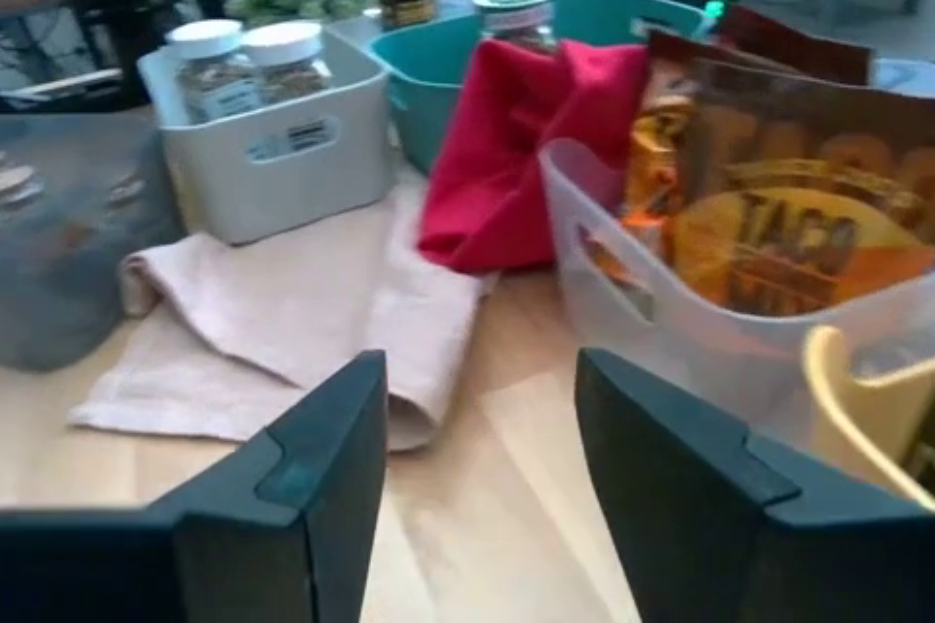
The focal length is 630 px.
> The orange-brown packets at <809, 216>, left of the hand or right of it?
right
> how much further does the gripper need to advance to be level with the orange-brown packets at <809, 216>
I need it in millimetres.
~90 mm
